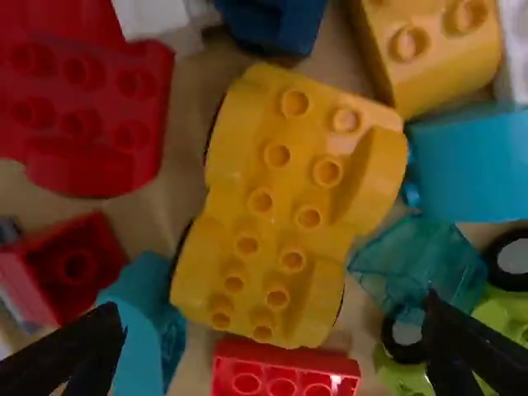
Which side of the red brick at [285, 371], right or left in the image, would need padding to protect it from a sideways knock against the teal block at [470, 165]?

right

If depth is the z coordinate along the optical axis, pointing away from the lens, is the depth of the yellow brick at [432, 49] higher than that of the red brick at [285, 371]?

no

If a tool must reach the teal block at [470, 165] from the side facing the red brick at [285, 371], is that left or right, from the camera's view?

left

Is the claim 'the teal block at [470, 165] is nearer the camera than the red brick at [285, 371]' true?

yes

